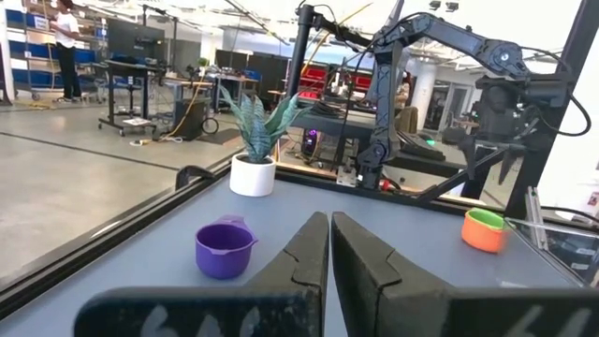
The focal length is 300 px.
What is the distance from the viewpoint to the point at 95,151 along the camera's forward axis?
325.1 cm

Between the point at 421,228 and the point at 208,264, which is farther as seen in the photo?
the point at 421,228

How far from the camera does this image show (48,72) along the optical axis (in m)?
4.299

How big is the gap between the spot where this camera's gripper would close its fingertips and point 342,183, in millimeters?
667

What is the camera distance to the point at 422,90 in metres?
3.613

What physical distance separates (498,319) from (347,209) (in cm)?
63.8

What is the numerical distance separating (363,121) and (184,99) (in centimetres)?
370.1

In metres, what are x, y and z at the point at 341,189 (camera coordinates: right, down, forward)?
(0.098, 0.046, 0.765)

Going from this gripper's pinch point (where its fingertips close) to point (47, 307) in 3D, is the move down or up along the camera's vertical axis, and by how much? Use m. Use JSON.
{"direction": "down", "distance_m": 0.114}

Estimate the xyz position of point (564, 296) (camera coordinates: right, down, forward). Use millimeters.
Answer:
(31, 15, 35)

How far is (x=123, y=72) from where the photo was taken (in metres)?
3.681

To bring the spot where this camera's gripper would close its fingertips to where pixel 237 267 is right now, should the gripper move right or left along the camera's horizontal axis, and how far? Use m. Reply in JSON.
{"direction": "left", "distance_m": 0.090}

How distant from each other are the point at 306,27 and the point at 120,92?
4589 mm

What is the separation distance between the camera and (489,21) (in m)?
3.367

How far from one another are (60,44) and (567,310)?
563.0 centimetres

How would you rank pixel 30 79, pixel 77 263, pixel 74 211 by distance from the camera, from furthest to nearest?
pixel 30 79
pixel 74 211
pixel 77 263

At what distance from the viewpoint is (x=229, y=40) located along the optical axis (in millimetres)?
4499

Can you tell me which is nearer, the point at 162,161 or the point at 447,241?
the point at 447,241

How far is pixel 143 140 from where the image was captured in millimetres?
3873

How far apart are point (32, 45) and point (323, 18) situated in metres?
4.952

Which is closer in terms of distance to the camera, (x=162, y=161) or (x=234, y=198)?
(x=234, y=198)

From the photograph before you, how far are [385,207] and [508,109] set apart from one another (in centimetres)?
31.8

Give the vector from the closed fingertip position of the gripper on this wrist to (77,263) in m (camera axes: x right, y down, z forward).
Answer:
(-0.272, 0.088, 0.239)

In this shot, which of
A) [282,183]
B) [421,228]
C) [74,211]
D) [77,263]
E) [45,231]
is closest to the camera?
[77,263]

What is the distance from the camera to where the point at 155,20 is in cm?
444.3

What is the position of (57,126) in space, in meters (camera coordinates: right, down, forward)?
(-3.188, -0.580, 3.907)

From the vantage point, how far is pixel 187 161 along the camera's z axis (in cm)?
342.9
